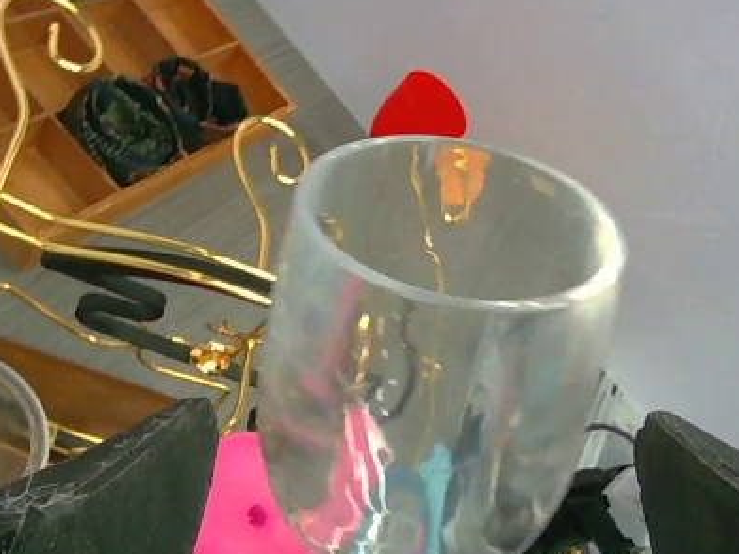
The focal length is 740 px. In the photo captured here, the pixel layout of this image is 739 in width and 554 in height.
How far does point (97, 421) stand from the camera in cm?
56.4

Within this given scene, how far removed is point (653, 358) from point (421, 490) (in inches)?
37.23

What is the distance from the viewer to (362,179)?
0.14 m

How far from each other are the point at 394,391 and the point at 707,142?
2.689 feet

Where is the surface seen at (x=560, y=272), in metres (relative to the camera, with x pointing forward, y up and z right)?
(0.136, 0.001, 0.036)

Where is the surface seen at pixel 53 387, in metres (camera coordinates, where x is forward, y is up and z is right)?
(0.561, -0.082, -0.232)

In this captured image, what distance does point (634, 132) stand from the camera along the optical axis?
857mm

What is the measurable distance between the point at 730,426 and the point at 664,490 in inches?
38.59

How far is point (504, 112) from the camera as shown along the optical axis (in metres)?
0.92

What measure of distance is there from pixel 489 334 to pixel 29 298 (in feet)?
1.82

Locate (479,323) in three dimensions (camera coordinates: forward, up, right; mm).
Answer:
(110, -7, 17)

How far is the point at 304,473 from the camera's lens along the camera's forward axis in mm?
135

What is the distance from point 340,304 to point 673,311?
3.014ft

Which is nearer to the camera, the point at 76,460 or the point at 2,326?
the point at 76,460

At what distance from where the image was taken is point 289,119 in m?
0.88

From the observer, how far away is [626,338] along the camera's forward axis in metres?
0.99

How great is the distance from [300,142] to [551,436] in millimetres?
702

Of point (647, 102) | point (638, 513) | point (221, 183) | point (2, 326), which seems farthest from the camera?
point (647, 102)

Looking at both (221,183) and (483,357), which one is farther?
(221,183)

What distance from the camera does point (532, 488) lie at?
5.22 inches

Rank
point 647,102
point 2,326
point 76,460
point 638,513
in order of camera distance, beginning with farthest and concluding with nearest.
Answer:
point 647,102
point 638,513
point 2,326
point 76,460

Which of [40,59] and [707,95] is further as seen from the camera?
[707,95]

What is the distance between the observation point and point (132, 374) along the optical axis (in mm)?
613
